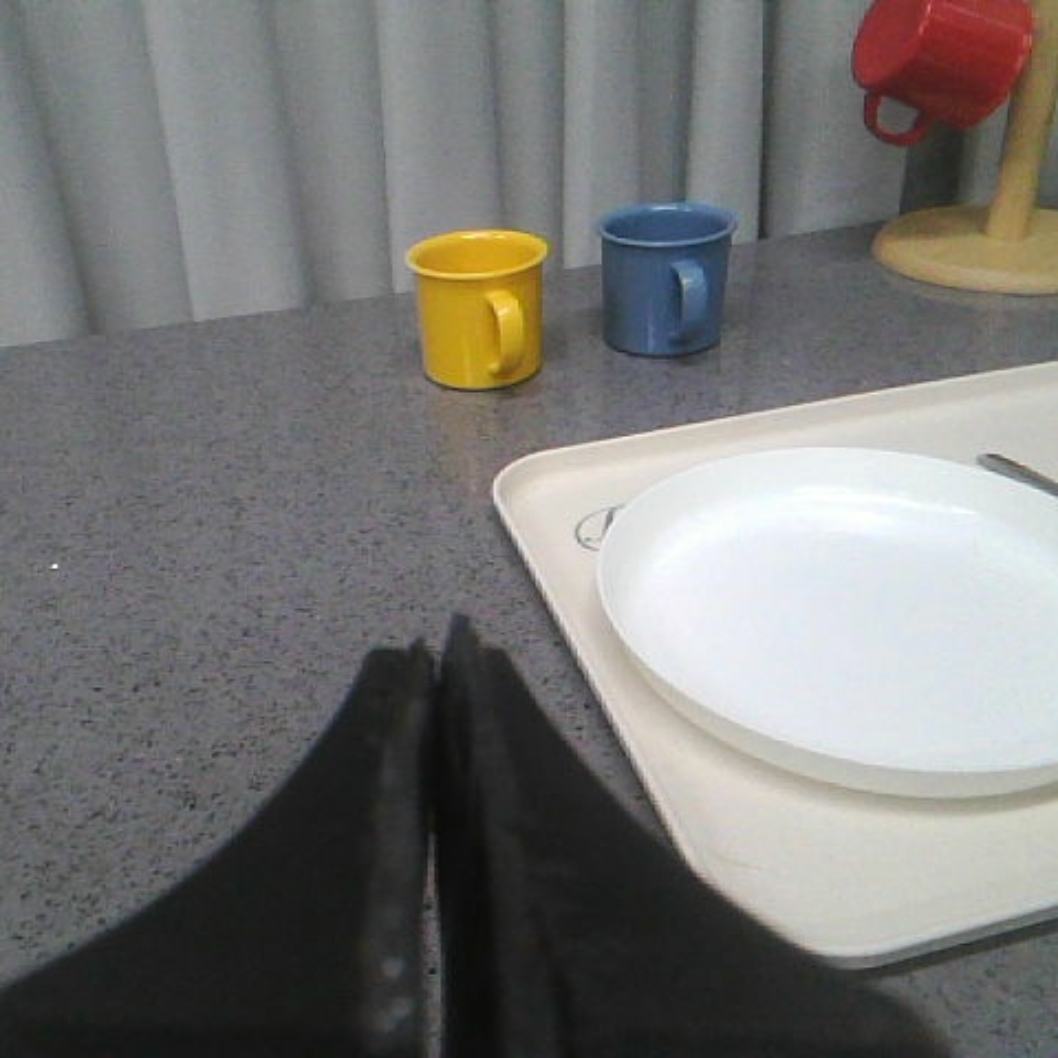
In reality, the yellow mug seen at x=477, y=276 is 6.8 centimetres wide.
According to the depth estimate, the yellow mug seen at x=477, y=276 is 55.8 centimetres from the camera.
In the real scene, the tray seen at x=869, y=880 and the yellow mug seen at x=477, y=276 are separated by 35.2 centimetres, point to point.
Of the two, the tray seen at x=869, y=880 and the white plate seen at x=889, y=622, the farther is the white plate.
